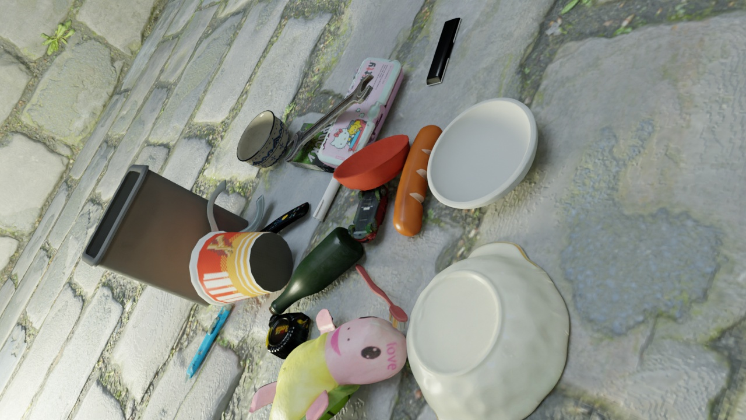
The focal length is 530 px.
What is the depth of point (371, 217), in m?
0.742
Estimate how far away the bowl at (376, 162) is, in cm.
77.3
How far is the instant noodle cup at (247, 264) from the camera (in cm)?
86.3
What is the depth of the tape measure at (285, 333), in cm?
76.9
